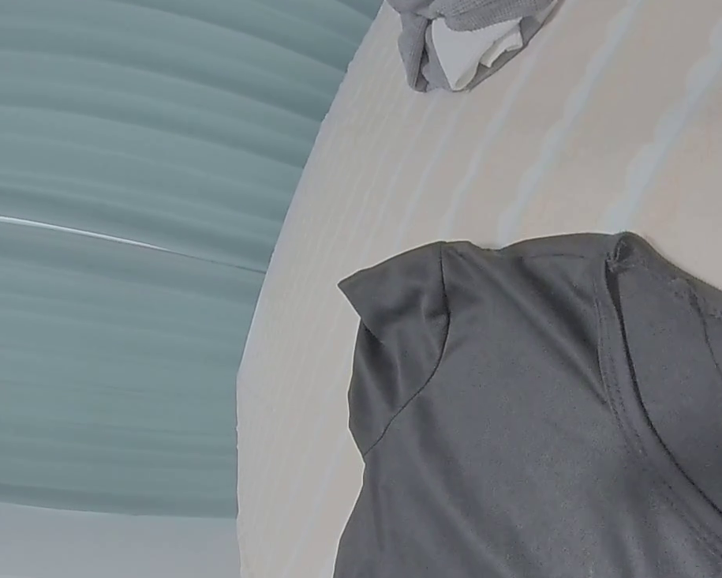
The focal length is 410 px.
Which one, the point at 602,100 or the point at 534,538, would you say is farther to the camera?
the point at 602,100

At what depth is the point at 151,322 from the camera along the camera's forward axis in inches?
66.44

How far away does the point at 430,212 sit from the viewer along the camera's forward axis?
1.160 feet

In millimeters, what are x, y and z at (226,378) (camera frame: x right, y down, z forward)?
(-628, 379, 1881)

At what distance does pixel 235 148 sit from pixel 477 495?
4.880 ft

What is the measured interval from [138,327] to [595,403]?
1.85m

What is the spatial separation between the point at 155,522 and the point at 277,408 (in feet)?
6.92

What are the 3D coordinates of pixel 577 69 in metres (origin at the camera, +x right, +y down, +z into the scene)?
(0.123, -0.146, 0.230)

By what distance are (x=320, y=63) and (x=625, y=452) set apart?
60.05 inches

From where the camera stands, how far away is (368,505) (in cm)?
29.5

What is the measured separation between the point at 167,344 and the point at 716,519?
1921 millimetres

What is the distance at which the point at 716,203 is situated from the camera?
12.5 cm

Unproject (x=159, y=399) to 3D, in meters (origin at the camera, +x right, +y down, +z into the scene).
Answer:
(-0.961, 0.455, 1.864)

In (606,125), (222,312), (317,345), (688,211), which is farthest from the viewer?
(222,312)

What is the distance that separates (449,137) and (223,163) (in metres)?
1.27

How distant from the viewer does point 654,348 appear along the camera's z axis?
0.13 metres

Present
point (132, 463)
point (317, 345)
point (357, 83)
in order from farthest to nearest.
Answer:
point (132, 463) → point (357, 83) → point (317, 345)

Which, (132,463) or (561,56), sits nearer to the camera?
(561,56)

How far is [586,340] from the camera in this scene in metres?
0.15

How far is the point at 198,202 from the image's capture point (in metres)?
1.51

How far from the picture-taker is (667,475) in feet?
0.33

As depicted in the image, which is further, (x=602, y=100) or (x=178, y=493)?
(x=178, y=493)

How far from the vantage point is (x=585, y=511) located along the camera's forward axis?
0.12 metres
